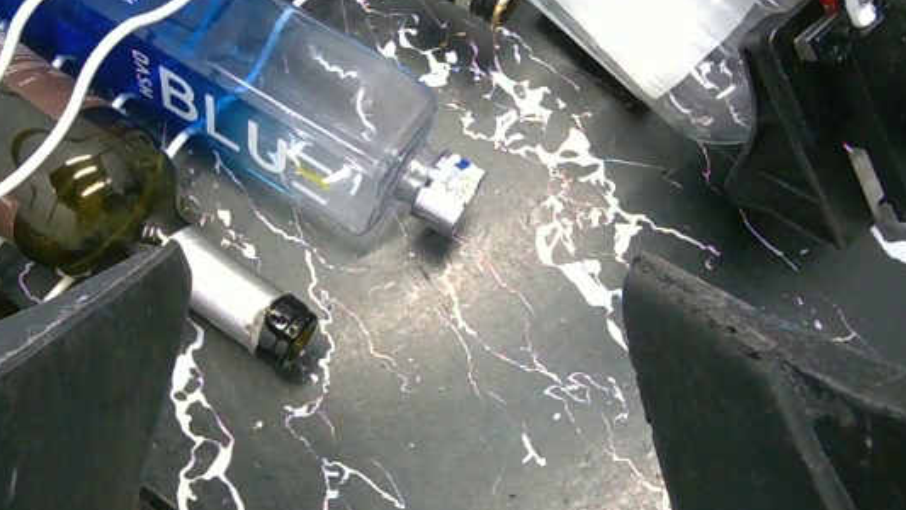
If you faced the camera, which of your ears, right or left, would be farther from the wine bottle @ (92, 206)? Left.
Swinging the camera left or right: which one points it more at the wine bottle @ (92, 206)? Left.
